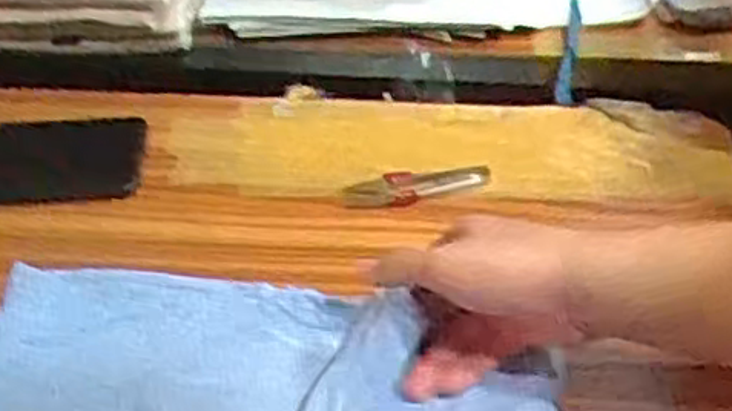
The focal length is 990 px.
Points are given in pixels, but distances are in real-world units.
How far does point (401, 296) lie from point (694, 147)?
27.5 cm

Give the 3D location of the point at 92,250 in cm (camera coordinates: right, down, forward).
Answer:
(-18.3, 3.0, 66.1)

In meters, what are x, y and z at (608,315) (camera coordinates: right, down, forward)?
(0.119, 0.054, 0.490)

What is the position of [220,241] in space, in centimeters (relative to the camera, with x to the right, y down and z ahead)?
(-9.8, 2.4, 66.8)

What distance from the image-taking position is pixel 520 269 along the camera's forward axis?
0.509 metres

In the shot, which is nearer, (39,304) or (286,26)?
(39,304)

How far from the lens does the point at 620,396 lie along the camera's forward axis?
573 mm

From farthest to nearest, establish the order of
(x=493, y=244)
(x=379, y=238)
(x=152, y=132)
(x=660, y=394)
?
1. (x=152, y=132)
2. (x=379, y=238)
3. (x=660, y=394)
4. (x=493, y=244)

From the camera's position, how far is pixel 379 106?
2.484 feet

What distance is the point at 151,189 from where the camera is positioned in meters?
0.702

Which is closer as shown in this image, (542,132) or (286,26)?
(542,132)

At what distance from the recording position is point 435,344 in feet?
1.894

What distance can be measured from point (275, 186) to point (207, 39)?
0.181 m

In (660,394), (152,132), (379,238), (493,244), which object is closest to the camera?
(493,244)

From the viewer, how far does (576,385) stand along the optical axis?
574mm

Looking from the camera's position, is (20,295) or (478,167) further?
(478,167)

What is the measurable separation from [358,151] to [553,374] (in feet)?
0.728

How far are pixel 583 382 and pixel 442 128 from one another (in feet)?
0.761

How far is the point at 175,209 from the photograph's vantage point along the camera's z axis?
0.690 metres

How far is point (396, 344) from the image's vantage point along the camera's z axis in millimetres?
568

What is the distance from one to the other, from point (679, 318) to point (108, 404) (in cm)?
32.5

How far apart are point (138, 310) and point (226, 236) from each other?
8.2 centimetres

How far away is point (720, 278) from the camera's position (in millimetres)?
451
